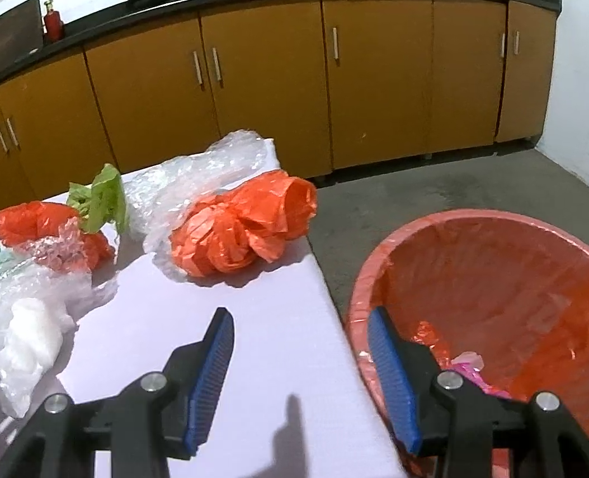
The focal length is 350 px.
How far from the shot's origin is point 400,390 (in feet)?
0.251

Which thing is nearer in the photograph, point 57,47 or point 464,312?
point 464,312

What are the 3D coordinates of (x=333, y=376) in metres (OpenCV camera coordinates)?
(0.023, 0.083, 0.194)

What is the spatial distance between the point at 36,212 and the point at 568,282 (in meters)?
0.520

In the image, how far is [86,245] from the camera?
0.271 metres

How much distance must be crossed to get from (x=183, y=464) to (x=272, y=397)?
0.070m

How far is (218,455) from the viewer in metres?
0.166

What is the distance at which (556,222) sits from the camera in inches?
39.39

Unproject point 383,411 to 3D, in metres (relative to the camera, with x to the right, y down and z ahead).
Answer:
(0.050, 0.098, 0.173)

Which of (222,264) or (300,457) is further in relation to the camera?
(222,264)

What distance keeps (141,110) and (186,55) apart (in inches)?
9.21

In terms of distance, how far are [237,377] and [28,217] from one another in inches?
8.52

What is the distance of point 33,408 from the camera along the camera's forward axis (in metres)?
0.185

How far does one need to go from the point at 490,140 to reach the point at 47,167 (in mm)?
1823

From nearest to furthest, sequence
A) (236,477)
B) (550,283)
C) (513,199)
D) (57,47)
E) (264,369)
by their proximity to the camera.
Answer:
(236,477) < (264,369) < (550,283) < (57,47) < (513,199)

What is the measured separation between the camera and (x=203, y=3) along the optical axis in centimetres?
82.1

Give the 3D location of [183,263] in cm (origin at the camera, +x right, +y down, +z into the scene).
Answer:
(-8.7, 1.9, 26.0)

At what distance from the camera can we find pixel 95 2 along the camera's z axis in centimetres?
109.5

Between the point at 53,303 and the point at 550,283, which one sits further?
the point at 550,283

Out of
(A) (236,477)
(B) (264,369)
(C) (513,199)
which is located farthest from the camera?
(C) (513,199)

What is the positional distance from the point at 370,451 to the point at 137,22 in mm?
1132

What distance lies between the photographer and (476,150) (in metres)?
1.417

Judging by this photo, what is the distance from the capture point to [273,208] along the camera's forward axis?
232mm
